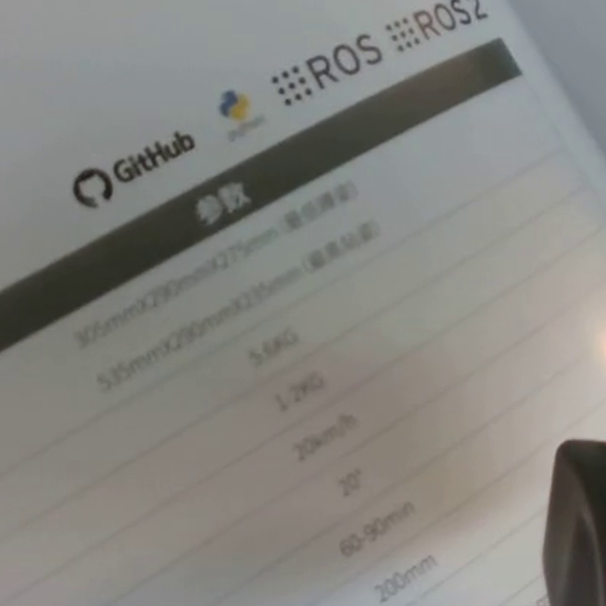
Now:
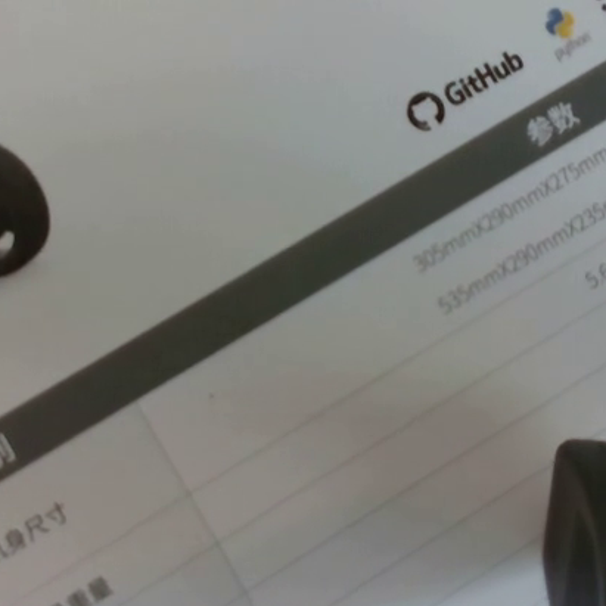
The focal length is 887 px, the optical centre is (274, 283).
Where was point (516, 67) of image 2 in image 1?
[188, 146]
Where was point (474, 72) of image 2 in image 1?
[144, 151]
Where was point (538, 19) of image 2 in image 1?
[213, 102]
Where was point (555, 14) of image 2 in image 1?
[229, 96]
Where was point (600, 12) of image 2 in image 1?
[277, 96]
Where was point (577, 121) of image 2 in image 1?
[247, 200]
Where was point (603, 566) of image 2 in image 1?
on the gripper
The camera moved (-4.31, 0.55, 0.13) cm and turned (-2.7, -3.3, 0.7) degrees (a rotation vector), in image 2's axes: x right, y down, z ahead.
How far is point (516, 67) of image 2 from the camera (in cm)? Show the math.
Match in image 1: (188, 146)
Lens distortion: small
With the camera's turn undone = (188, 146) rotated by (2.7, 3.3, -0.7) degrees = (237, 104)
Shift in x = 237 - 516 = -279 px
Pixels from centre = 237 - 274 = -37 px
Depth = (focal length * move right - pixels from centre * move ahead) / shift = (887 * (-4.31) - (-37) * 0.13) / (-279) = (-3822.97 - (-4.81)) / (-279) = -3818.16 / (-279) = 13.7 cm
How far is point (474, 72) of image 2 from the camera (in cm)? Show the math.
Match in image 1: (144, 151)
Lens distortion: small
With the camera's turn undone = (144, 151) rotated by (2.7, 3.3, -0.7) degrees = (193, 110)
Shift in x = 193 - 474 = -281 px
Pixels from centre = 193 - 274 = -81 px
Depth = (focal length * move right - pixels from centre * move ahead) / shift = (887 * (-4.31) - (-81) * 0.13) / (-281) = (-3822.97 - (-10.53)) / (-281) = -3812.44 / (-281) = 13.6 cm
